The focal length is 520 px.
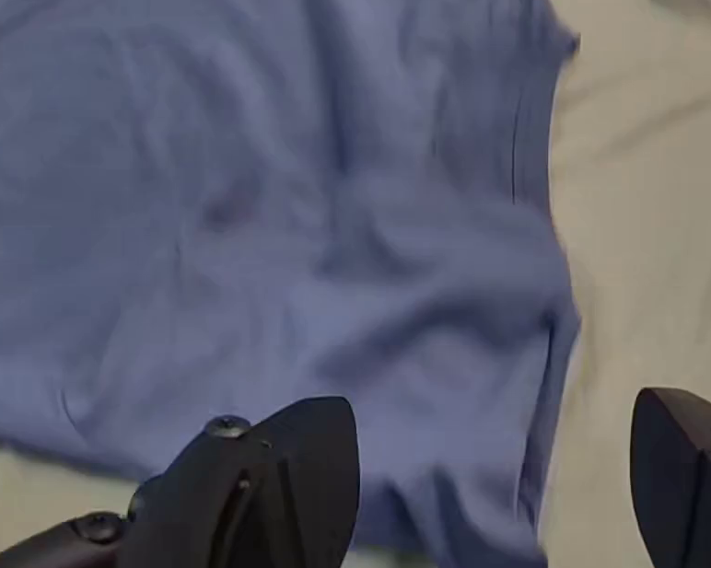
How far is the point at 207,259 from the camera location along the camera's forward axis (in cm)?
25.6

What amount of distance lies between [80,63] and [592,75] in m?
0.380

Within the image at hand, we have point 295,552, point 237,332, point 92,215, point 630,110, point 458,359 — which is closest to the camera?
point 295,552

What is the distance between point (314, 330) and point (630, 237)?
151 millimetres

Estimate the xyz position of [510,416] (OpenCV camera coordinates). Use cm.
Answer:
(5.7, 5.3, 19.4)

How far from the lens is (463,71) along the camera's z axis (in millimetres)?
291

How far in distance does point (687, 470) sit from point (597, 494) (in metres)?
0.107

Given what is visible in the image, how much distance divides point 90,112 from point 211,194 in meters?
0.138

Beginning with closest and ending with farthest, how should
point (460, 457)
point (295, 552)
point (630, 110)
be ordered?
point (295, 552), point (460, 457), point (630, 110)

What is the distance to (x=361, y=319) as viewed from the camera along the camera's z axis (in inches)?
8.78

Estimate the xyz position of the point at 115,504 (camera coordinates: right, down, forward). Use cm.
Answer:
(-10.5, 9.5, 20.4)

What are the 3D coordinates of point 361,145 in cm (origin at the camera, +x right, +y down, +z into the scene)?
(0.2, -7.3, 27.3)

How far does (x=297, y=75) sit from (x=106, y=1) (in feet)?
0.818

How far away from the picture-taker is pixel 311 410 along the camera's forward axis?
11.6 cm

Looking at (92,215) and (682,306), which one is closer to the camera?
(682,306)

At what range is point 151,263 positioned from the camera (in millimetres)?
260

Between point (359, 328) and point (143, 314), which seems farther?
point (143, 314)

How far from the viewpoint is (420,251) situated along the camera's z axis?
9.07 inches

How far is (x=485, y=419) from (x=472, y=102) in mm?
177

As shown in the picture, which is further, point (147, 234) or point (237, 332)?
point (147, 234)

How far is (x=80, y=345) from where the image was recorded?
0.796ft

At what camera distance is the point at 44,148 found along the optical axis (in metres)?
0.318

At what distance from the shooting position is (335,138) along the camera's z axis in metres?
0.281
